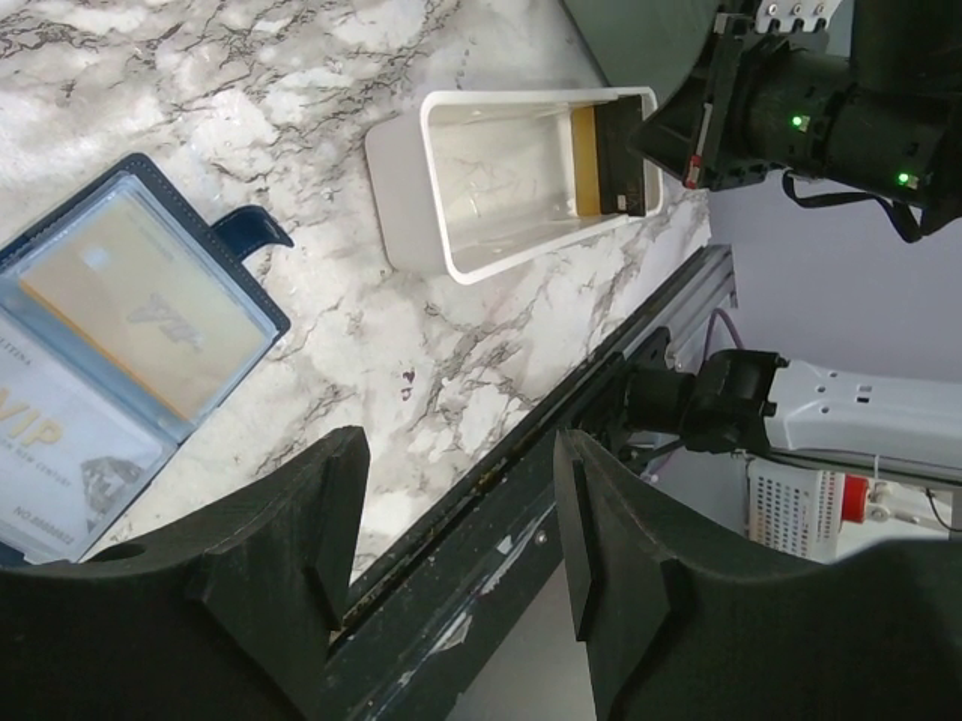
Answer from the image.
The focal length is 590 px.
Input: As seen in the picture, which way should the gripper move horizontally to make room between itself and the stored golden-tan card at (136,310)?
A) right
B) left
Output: A
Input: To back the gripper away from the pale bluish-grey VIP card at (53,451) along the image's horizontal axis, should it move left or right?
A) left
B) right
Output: B
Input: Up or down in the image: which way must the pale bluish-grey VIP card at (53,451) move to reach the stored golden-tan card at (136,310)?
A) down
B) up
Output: B
